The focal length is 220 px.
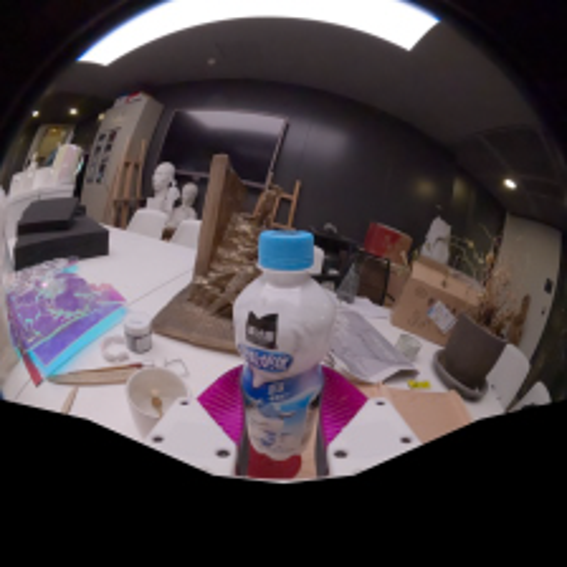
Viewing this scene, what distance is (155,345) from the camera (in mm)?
368

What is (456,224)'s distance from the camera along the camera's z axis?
2230 millimetres

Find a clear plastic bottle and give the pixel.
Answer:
(282, 350)

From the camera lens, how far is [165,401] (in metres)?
0.252

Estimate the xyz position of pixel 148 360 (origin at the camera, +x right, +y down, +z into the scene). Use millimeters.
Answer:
(-246, 141, 324)

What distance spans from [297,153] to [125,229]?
7.406 ft

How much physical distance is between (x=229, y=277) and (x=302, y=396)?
43.4 cm

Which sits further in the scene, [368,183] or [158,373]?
[368,183]

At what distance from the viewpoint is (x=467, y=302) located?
0.659m

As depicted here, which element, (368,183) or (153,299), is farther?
(368,183)

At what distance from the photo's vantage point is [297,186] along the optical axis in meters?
2.199

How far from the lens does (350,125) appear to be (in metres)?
2.005

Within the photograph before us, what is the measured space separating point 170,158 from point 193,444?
2.905 metres

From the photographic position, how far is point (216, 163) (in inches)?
17.08

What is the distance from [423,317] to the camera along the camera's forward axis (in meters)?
0.762

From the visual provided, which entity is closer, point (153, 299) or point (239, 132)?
point (153, 299)

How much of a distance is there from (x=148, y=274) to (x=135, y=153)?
245.1cm

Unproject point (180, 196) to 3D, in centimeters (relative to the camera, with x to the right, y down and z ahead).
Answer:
(-117.3, -97.2, 216.5)
